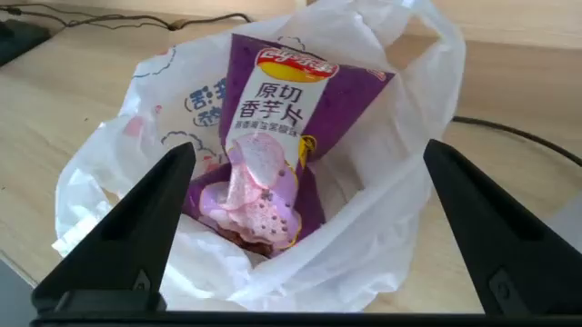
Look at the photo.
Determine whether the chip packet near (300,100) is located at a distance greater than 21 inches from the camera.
no

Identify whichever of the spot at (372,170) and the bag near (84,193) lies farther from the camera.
I think the spot at (372,170).

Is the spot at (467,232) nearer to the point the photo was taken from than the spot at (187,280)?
yes

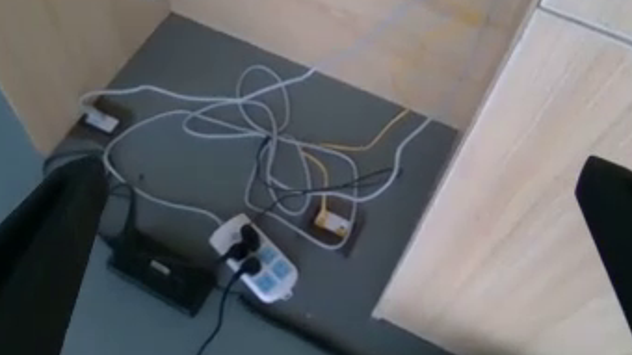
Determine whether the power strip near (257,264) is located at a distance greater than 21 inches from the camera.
yes

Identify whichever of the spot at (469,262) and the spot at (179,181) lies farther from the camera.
I think the spot at (179,181).

